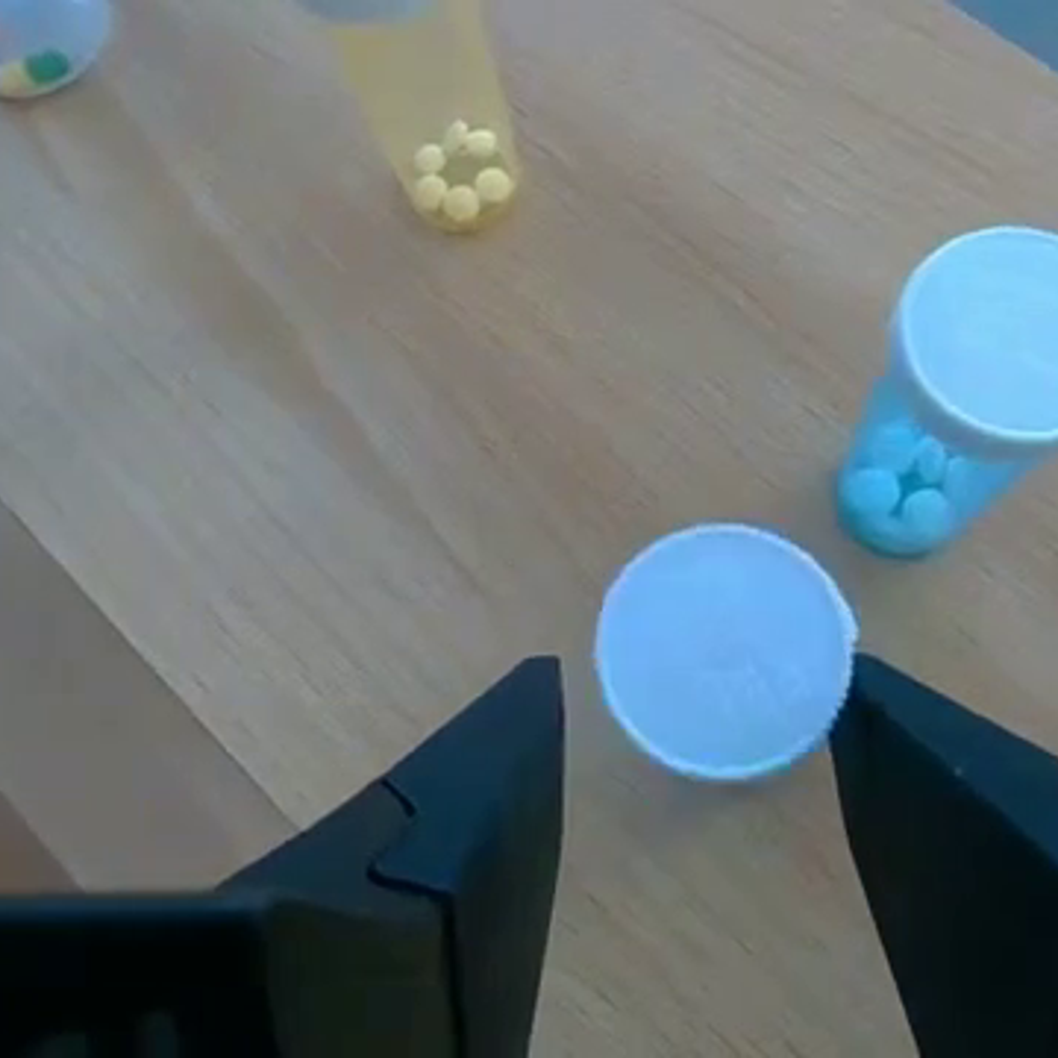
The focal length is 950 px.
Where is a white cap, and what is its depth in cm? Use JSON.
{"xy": [724, 627], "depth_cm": 9.3}
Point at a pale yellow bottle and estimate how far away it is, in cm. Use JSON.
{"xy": [415, 54], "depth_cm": 13.7}
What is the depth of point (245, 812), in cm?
29.8
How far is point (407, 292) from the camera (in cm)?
17.9
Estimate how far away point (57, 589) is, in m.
0.321
